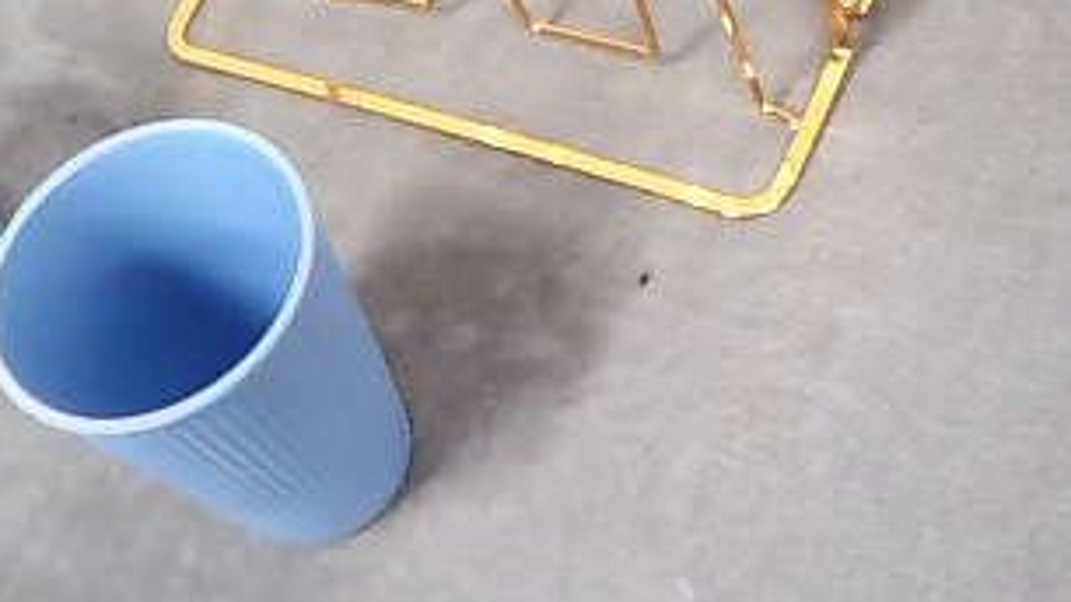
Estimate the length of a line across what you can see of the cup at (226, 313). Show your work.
Physical size: about 7.7 cm
Endpoints: (145, 470), (298, 175)
Size in the image = sqrt((298 - 145)^2 + (470 - 175)^2) = 332 px
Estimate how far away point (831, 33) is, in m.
0.466
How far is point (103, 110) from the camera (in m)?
0.533
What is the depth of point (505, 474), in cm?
43.6
